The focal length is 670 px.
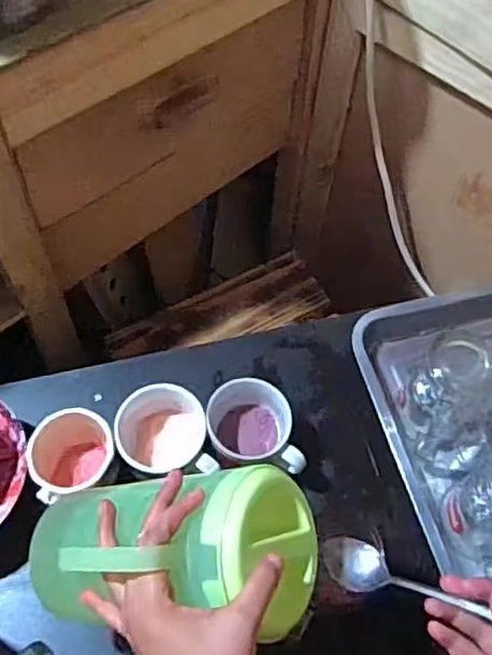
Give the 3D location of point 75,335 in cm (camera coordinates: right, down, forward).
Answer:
(-23.6, 0.9, 92.6)

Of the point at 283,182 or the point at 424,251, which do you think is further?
the point at 283,182

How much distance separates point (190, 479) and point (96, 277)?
557 mm

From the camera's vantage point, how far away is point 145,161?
85.0 cm

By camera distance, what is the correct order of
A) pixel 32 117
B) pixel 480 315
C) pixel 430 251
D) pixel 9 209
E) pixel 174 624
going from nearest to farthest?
pixel 174 624, pixel 32 117, pixel 9 209, pixel 480 315, pixel 430 251

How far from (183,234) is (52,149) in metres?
0.373

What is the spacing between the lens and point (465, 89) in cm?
74.8

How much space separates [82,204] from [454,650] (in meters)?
0.596

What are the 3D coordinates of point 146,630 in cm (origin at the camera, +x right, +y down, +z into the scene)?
(-6.1, 18.2, 42.3)

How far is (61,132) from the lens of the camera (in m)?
0.674

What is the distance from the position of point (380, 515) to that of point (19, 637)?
13.85 inches

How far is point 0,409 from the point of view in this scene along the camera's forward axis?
2.174 feet

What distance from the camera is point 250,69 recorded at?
2.787 ft

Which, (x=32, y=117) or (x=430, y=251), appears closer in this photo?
(x=32, y=117)

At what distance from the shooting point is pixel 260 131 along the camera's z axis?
37.86 inches

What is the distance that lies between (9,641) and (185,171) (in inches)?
23.89

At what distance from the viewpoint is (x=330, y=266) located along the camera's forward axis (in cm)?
114.1

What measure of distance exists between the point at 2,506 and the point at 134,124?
430mm

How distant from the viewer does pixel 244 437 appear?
0.703 metres

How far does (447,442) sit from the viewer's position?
2.347ft

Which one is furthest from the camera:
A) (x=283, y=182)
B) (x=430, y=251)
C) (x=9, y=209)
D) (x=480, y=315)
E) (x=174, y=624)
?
(x=283, y=182)

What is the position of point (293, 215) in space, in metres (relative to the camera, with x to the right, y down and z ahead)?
(0.081, -0.193, 1.118)

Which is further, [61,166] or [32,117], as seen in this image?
[61,166]
